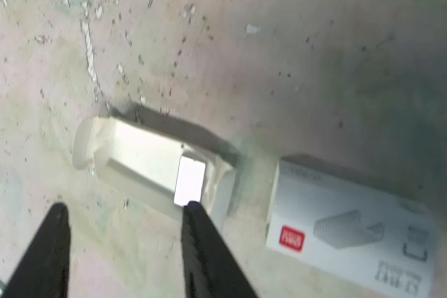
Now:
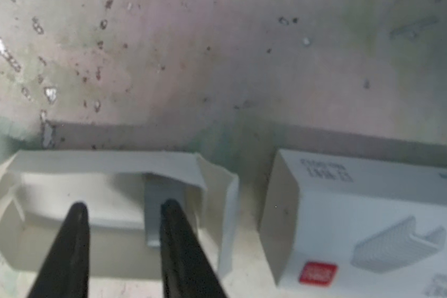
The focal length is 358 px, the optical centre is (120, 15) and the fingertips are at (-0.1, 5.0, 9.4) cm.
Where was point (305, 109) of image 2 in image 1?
[298, 136]
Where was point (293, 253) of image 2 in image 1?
[273, 216]
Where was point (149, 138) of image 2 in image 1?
[196, 136]
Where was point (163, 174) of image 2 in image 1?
[194, 153]
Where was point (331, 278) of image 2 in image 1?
[302, 244]
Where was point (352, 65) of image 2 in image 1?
[329, 109]
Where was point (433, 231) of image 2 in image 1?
[374, 224]
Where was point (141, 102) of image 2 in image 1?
[193, 113]
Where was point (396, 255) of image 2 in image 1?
[347, 236]
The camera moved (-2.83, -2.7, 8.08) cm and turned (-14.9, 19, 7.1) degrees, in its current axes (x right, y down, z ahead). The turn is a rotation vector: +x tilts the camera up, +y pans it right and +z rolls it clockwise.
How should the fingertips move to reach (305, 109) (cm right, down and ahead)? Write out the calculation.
Same point in image 1: (298, 136)
Lens distortion: small
Without the rotation = (298, 136) rotated by (14.9, -19, -7.1) degrees = (168, 19)
Parallax in x = 168 - 305 = -137 px
Pixels from centre = 168 - 120 = 48 px
Depth = (focal length * move right - pixels from centre * move ahead) / parallax = (358 * (-2.83) - 48 * 8.08) / (-137) = (-1013.14 - 387.84) / (-137) = -1400.98 / (-137) = 10.2 cm
Right of the camera ~ 5.3 cm
Down from the camera ~ 2.5 cm
From the fingertips = (right, down, depth) - fingertips = (5.3, 2.5, 10.2) - (-0.1, 5.0, 9.4) = (5.4, -2.5, 0.8) cm
Would closing now pinch that exact spot? no
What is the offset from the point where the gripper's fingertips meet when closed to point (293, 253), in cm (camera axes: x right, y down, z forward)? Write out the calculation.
Same point in image 1: (273, 216)
Lens distortion: small
Without the rotation = (273, 216) rotated by (14.9, -19, -7.1) degrees = (152, 86)
Parallax in y = 86 - 253 = -167 px
Pixels from centre = 86 - 15 = 71 px
Depth = (focal length * move down - pixels from centre * move ahead) / parallax = (358 * (-2.7) - 71 * 8.08) / (-167) = (-966.6 - 573.68) / (-167) = -1540.28 / (-167) = 9.2 cm
Right of the camera ~ 4.4 cm
Down from the camera ~ 5.7 cm
From the fingertips = (right, down, depth) - fingertips = (4.4, 5.7, 9.2) - (-0.1, 5.0, 9.4) = (4.5, 0.7, -0.2) cm
Would closing now pinch that exact spot? maybe
